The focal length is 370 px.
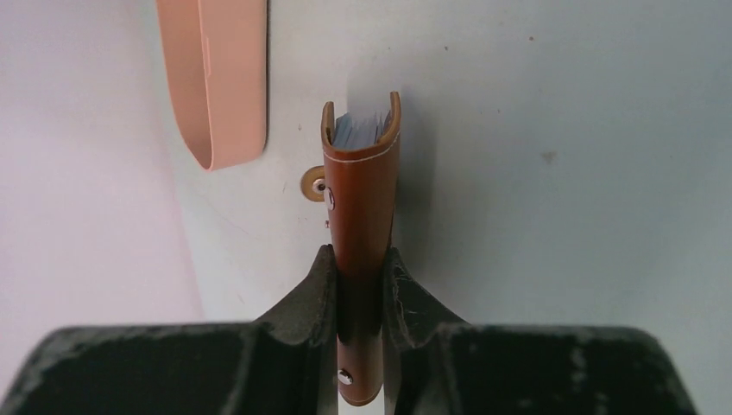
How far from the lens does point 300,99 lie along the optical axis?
0.228 meters

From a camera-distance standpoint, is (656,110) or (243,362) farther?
(656,110)

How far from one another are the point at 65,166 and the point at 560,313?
0.659 meters

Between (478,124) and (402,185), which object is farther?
(402,185)

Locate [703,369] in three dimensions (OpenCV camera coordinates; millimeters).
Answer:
(92, 44, 101)

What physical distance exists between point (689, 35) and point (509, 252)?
8.2 cm

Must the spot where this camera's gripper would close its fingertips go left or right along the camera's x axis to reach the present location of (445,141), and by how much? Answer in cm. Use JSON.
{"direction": "right", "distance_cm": 3.3}

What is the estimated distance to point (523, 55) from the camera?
0.116 metres

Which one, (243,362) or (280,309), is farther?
(280,309)

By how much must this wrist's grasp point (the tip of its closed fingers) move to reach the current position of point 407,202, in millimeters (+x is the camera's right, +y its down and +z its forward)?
(21, -21, 28)

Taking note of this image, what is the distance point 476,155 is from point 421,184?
0.033 metres

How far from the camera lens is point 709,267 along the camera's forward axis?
0.309 ft

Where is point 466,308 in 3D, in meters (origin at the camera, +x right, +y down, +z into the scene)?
(0.044, 0.044, 0.166)

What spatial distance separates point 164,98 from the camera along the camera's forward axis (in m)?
0.524

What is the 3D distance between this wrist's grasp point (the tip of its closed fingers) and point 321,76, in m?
0.109

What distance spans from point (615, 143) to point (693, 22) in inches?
1.22

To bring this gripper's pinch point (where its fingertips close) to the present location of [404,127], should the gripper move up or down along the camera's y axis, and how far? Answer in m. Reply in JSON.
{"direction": "up", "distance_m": 0.054}

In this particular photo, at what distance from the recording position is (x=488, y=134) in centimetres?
13.3

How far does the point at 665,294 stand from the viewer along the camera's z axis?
0.339ft

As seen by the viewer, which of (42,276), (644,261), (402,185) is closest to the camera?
(644,261)

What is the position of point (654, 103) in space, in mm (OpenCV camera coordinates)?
(73, -27, 93)

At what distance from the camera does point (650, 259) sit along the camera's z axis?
0.104 metres

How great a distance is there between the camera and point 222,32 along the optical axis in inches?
8.37

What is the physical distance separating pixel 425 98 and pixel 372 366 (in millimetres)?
107

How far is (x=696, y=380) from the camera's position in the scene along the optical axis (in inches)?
4.07

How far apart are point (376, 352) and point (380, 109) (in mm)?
107

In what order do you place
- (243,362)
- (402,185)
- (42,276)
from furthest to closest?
(42,276), (402,185), (243,362)
